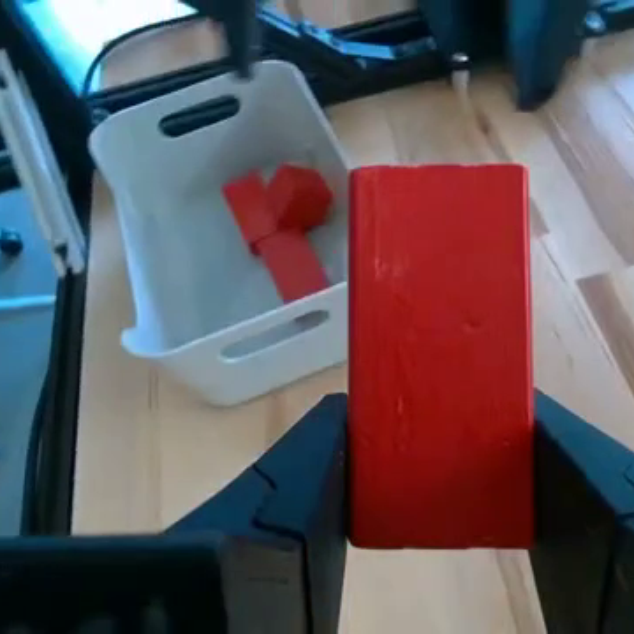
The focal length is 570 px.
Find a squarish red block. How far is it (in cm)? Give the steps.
Pixel: (441, 367)
Edges: (441, 166), (441, 546)
Span in pixels = 546 − 166 = 380 px
True span ≈ 6.1 cm
Distance from the camera = focal length × true span ÷ span in pixels = 570 × 6.1 ÷ 380 = 9.2 cm
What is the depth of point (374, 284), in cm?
9.2
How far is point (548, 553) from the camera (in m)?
0.083
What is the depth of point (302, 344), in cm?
30.2
